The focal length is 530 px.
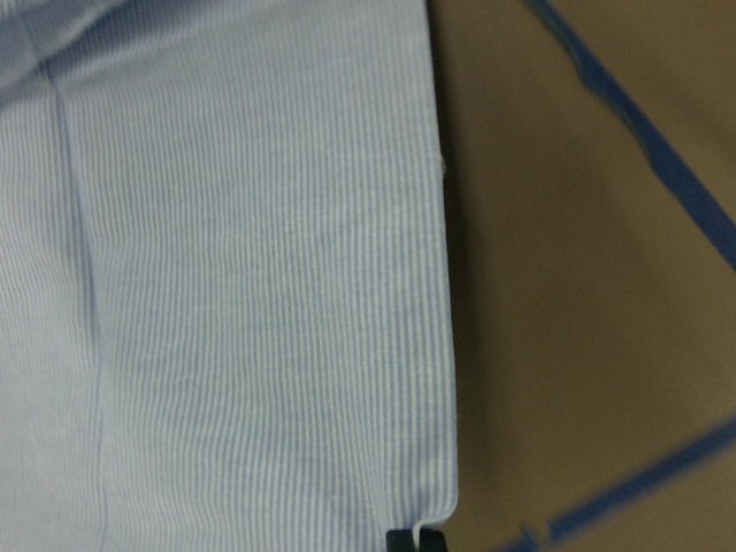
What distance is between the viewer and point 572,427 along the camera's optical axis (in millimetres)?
209

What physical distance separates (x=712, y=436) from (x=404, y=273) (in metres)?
0.13

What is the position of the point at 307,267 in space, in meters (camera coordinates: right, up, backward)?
(-0.025, 0.003, -0.211)

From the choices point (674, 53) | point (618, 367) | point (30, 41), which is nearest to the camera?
point (674, 53)

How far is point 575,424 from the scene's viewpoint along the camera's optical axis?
0.21 meters

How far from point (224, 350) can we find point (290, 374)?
3.2cm

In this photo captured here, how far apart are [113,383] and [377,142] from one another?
159 millimetres

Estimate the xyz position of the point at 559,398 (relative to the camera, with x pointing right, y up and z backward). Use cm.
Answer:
(7.4, -4.8, -20.7)

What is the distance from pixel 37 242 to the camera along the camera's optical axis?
0.804ft

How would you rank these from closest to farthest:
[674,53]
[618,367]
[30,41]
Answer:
[674,53] < [618,367] < [30,41]

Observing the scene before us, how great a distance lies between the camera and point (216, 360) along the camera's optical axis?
224mm

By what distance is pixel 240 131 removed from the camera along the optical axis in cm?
21.9

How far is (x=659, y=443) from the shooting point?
0.20 m

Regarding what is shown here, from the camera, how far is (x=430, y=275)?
190mm

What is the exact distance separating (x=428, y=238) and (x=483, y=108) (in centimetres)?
5.1

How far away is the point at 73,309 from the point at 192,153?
0.10 meters

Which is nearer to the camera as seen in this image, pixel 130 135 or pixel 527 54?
pixel 527 54

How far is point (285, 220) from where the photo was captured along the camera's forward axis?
21.5 cm

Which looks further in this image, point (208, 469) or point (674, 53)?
point (208, 469)

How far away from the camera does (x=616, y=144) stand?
0.19 metres

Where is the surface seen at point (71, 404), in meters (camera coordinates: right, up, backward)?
(-0.141, -0.062, -0.252)

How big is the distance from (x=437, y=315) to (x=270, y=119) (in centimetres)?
10.4

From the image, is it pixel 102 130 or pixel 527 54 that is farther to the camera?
pixel 102 130
